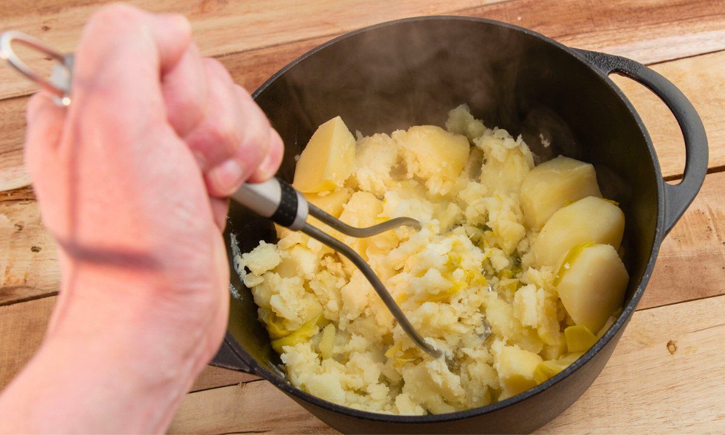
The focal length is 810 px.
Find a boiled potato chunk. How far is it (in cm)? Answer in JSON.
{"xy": [579, 228], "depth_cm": 48.9}
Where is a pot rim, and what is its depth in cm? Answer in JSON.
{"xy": [568, 369], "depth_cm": 39.7}
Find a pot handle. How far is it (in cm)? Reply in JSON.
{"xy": [684, 119], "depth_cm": 45.8}
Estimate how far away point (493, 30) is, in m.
0.509
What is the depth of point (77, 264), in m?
0.333
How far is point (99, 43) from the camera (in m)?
0.315
